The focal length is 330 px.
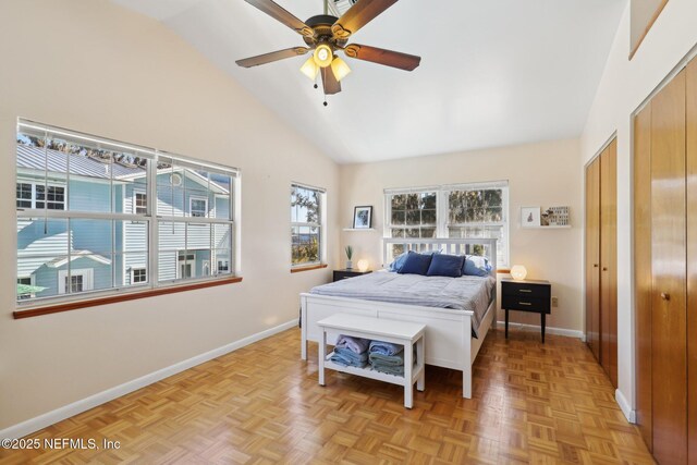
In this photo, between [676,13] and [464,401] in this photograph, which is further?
[464,401]

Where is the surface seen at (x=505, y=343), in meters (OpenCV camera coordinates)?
(1.79, 1.27, 3.76)

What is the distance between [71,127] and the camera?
2338mm

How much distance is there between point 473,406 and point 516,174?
10.1ft

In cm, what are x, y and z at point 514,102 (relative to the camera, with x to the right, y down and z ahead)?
(174, -136, 346)

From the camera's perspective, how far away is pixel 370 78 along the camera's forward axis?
3.31 meters

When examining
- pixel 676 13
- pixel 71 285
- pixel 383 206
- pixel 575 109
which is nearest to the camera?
pixel 676 13

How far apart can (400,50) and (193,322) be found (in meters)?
3.13

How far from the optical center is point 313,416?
2.27 metres

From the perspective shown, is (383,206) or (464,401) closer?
(464,401)

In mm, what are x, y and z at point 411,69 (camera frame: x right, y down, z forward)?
(416, -1086, 2191)

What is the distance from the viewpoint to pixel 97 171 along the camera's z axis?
8.45 feet

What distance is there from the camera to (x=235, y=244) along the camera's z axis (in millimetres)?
3674

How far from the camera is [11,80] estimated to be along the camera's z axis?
6.75ft

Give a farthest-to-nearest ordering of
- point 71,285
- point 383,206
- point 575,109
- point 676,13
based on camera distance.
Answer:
point 383,206 > point 575,109 > point 71,285 > point 676,13

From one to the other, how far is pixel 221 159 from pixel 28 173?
60.3 inches

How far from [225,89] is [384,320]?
2.84m

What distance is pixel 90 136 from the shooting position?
8.07 ft

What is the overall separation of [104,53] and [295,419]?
303 cm

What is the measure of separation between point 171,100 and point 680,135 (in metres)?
3.53

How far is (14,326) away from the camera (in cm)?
208

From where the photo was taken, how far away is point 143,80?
2.74m
